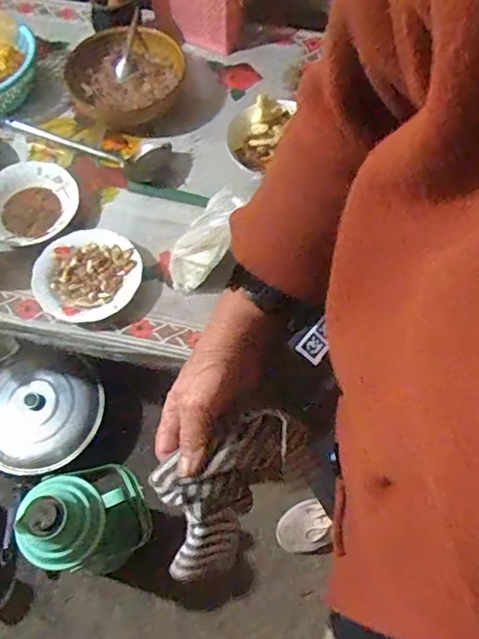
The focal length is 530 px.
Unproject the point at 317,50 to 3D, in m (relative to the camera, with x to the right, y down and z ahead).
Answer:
(0.157, -0.544, 1.133)

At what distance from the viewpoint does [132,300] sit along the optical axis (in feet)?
2.711

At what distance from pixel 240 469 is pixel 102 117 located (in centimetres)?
80.7

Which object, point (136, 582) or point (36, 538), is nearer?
point (36, 538)

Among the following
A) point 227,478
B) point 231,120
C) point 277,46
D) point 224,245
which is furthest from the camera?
point 277,46

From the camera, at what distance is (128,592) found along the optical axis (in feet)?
3.491

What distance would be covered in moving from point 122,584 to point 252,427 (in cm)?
84.2

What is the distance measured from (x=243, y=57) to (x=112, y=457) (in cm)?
90.2

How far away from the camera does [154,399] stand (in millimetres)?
1236

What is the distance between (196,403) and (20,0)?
1.215 m

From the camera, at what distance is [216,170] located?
98.9 centimetres

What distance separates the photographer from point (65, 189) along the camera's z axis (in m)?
0.941

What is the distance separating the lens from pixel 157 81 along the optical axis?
1.049m

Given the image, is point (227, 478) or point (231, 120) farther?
point (231, 120)

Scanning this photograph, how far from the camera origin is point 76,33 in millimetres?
1192

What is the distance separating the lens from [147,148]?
0.997m

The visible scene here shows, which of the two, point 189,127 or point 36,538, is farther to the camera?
point 189,127

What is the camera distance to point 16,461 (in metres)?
1.102

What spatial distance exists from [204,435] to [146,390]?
33.27 inches

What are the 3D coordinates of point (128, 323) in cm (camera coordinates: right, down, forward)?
(-17.6, 0.8, 82.5)

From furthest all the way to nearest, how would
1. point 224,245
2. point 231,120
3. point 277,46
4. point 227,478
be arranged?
point 277,46 > point 231,120 > point 224,245 > point 227,478

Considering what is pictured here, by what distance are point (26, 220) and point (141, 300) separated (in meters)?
0.265

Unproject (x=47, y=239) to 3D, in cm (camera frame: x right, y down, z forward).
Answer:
(-32.0, -13.1, 87.5)
